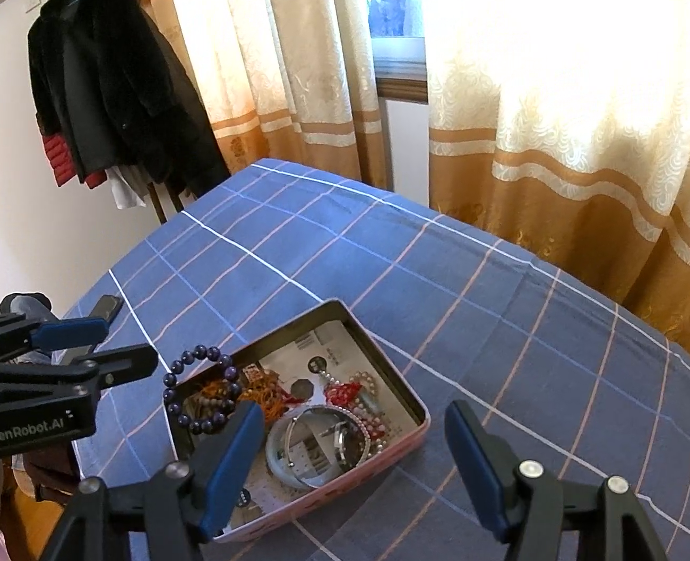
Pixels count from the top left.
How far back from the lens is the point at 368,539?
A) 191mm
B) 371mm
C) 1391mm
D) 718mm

A

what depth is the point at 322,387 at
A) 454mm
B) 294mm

B

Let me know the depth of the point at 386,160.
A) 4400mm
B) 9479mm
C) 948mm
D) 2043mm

C

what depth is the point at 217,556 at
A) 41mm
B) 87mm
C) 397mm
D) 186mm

D

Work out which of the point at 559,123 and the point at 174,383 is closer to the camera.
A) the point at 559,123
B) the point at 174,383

B

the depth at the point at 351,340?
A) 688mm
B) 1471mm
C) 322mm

C

